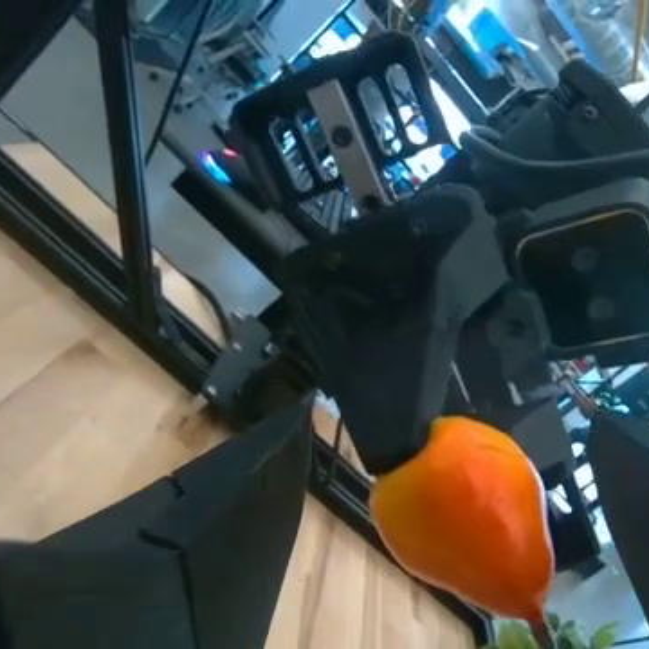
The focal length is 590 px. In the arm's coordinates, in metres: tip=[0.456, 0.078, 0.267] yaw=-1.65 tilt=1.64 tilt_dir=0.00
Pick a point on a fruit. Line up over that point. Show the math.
Fruit: pixel (466, 509)
Spot straight below the gripper: (461, 430)
Error right in the picture ≈ 0.006 m
Error up in the picture ≈ -0.013 m
Picture right, in the arm's axes = (cos(yaw), sin(yaw)) = (cos(-1.65), sin(-1.65)) = (-0.079, -0.997)
Picture up, in the arm's axes = (-sin(yaw), cos(yaw)) = (0.997, -0.079)
Move = error right × picture right + error up × picture up = 0.006 × (-0.079, -0.997) + (-0.013) × (0.997, -0.079) = (-0.013, -0.005) m
New position = tip + move = (0.456, 0.078) + (-0.013, -0.005) = (0.443, 0.073) m
Distance to move = √((-0.013)² + (-0.005)²) = 0.014 m
Lined up before the move (within 0.02 m)? 0.014 < 0.02, so yes
